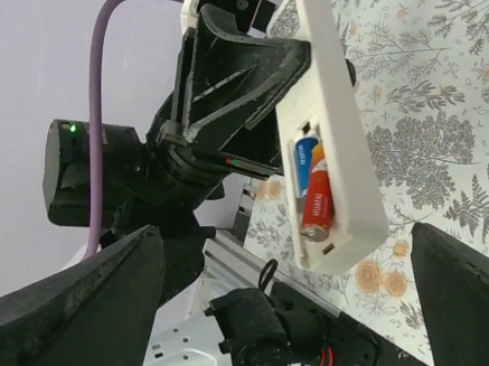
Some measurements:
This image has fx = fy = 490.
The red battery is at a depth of 17 centimeters.
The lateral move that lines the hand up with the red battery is 1 centimeter right.
